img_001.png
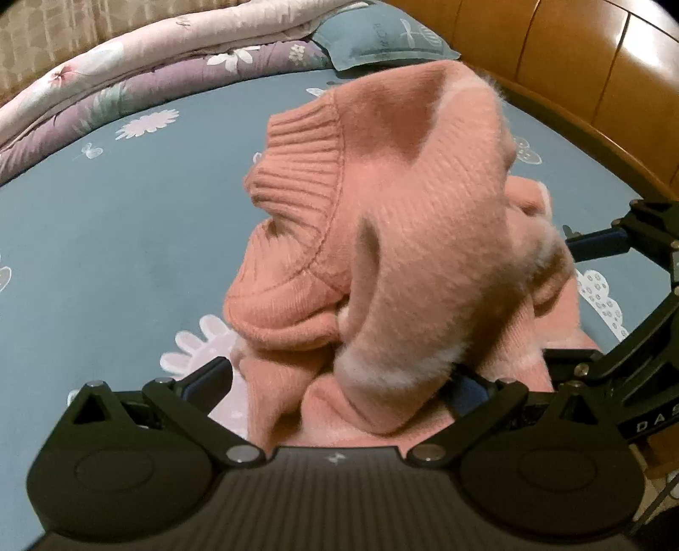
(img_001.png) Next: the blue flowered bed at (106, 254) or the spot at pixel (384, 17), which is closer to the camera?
blue flowered bed at (106, 254)
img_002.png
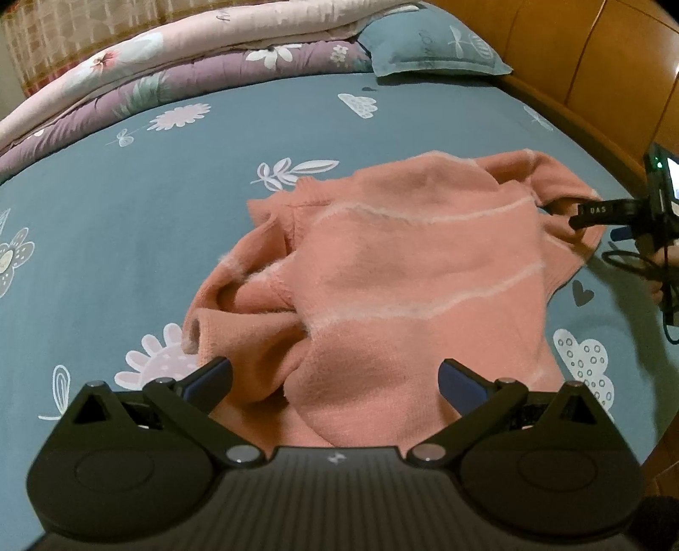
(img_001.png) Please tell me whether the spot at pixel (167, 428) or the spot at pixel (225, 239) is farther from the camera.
spot at pixel (225, 239)
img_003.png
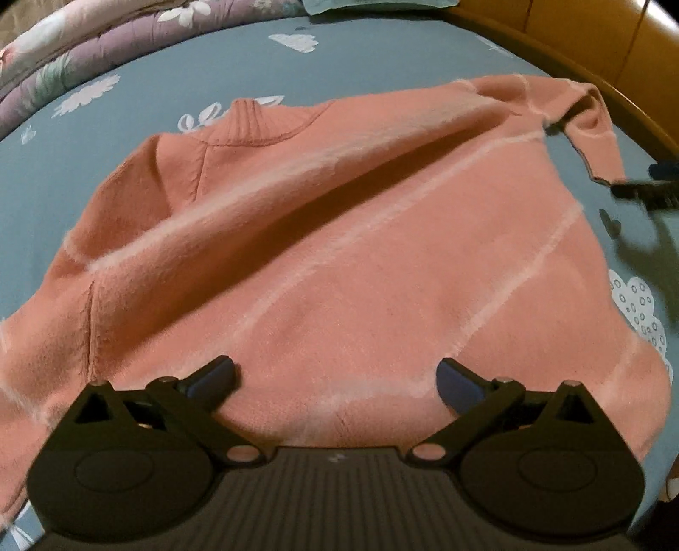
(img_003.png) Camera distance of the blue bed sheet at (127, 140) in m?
0.254
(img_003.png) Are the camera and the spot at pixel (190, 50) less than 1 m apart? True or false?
true
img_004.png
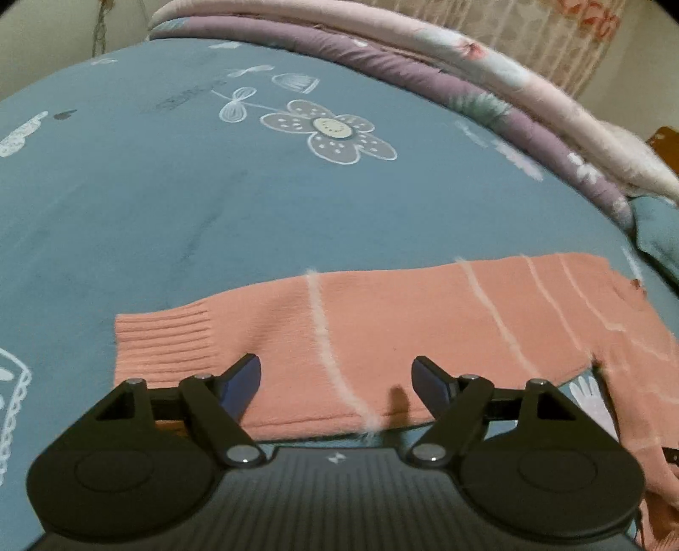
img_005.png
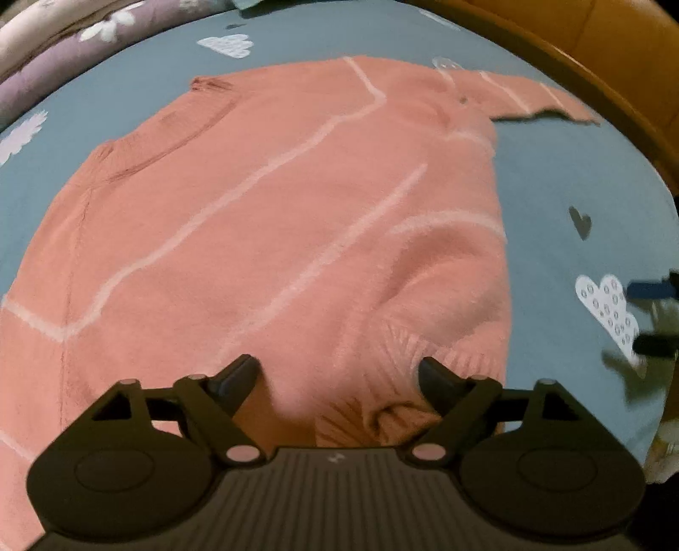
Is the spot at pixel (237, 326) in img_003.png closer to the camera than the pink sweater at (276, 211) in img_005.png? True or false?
true
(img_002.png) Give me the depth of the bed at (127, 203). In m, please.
0.386
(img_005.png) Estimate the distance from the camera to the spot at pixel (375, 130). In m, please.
0.256
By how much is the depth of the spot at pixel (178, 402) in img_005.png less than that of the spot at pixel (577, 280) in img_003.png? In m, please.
0.092
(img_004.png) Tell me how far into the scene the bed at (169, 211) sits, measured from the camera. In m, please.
0.203
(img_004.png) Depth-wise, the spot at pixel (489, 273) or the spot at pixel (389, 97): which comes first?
spot at pixel (489, 273)
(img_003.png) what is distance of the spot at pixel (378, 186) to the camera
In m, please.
0.206
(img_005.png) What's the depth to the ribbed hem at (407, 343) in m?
0.127
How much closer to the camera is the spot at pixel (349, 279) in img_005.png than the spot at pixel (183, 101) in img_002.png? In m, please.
0.449
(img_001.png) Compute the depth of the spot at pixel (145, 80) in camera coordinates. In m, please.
0.551
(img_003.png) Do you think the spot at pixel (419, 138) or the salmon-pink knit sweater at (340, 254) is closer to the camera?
salmon-pink knit sweater at (340, 254)
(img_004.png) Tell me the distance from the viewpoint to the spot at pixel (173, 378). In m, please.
0.133
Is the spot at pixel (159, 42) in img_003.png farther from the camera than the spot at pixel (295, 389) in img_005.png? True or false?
true
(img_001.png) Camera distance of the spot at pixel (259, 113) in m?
0.525
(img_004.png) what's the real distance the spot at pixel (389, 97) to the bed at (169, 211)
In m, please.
0.542
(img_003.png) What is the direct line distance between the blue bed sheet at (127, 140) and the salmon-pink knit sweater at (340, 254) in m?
0.271
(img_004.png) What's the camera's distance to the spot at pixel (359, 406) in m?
0.152
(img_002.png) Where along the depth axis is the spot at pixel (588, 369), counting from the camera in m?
0.239
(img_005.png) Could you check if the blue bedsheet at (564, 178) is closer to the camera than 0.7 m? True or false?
true
